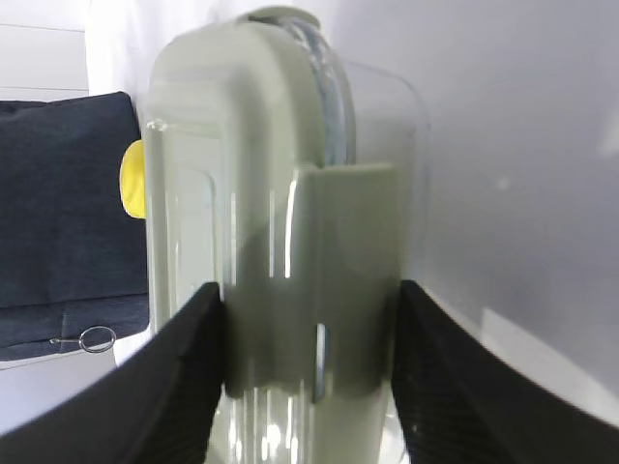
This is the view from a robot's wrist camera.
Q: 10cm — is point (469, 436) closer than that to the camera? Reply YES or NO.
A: YES
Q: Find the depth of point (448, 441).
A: 7.6cm
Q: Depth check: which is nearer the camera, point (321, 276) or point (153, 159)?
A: point (321, 276)
